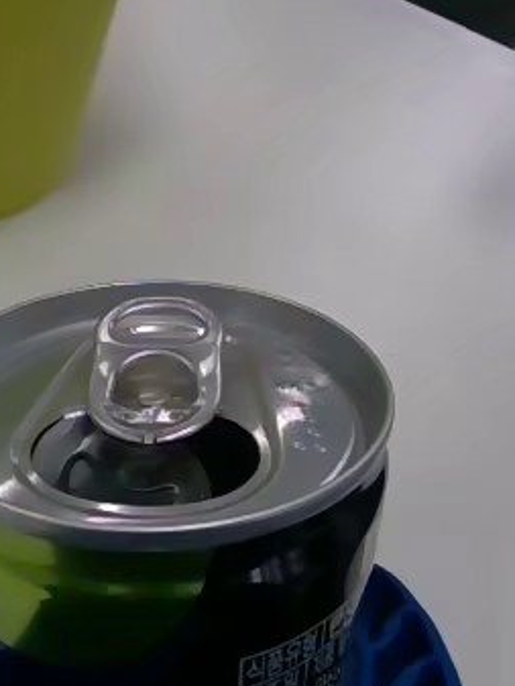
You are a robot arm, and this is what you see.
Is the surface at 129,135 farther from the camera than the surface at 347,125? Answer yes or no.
no

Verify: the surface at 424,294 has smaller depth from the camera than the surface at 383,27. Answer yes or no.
yes

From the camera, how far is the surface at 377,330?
Around 15.5 in.

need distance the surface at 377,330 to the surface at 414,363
approx 0.9 in

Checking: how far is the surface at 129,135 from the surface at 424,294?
~7.3 in

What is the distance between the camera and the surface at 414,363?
The depth is 15.2 in.

